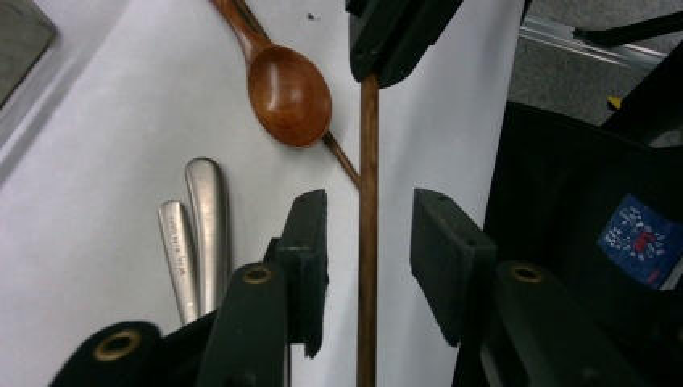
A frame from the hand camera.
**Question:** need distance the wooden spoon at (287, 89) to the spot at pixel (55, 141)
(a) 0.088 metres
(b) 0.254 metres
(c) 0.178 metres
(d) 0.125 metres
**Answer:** d

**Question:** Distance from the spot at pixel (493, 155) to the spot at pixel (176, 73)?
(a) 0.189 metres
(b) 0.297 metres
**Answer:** a

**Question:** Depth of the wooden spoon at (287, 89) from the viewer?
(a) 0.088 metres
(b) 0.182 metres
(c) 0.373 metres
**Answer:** b

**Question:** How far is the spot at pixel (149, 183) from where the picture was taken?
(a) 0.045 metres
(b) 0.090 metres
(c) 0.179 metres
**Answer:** c

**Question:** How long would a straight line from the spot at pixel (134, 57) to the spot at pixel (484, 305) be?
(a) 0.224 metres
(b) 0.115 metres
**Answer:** a

